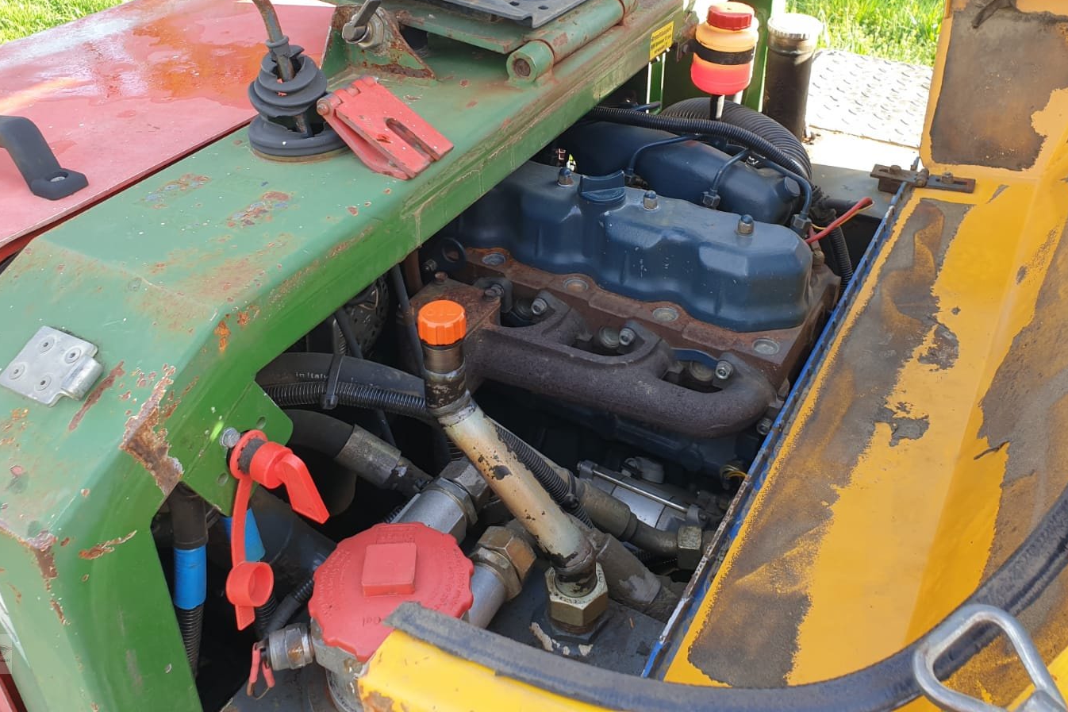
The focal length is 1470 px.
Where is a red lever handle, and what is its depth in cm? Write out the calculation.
Location: (266, 475)
Edges: (240, 627), (275, 444)
Apparent span = sqrt((275 - 240)^2 + (627 - 444)^2) = 186 px
Real span: about 12.7 cm
Depth = focal length * real span / apparent span = 1470 * 12.7 / 186 = 100.4 cm
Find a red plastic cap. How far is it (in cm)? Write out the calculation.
Location: (387, 583)
Edges: (310, 614), (462, 551)
Apparent span = sqrt((462 - 310)^2 + (614 - 551)^2) = 165 px
Real span: about 11.9 cm
Depth = focal length * real span / apparent span = 1470 * 11.9 / 165 = 106.0 cm
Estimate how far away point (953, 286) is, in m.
1.345
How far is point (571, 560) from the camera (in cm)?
113.3
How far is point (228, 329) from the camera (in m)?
0.978
